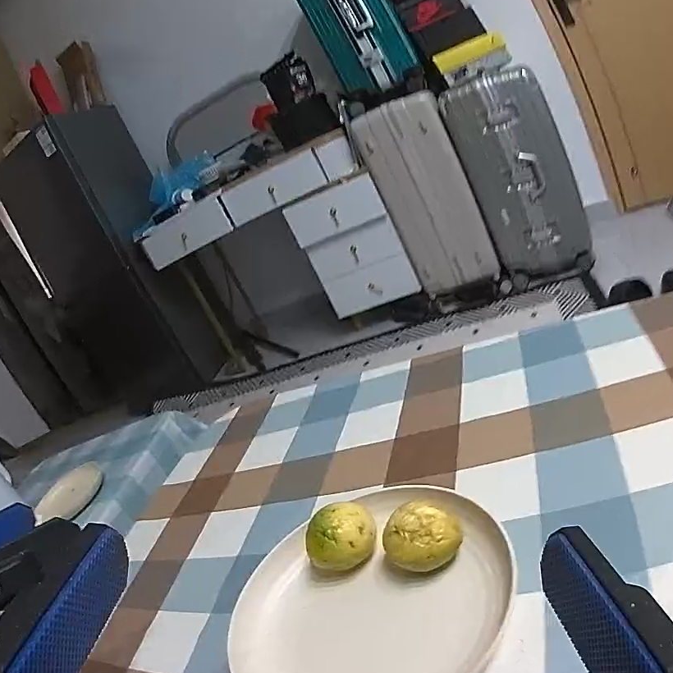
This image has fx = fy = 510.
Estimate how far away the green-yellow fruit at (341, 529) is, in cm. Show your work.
True size ≈ 5.6 cm
Opposite edges: (341, 501), (341, 574)
Size in the image = 574 − 501 = 73 px
Distance = focal length × true size / size in the image = 510 × 5.6 / 73 = 39.1 cm
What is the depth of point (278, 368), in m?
2.301
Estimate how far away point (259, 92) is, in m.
2.064
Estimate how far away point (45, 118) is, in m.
1.836
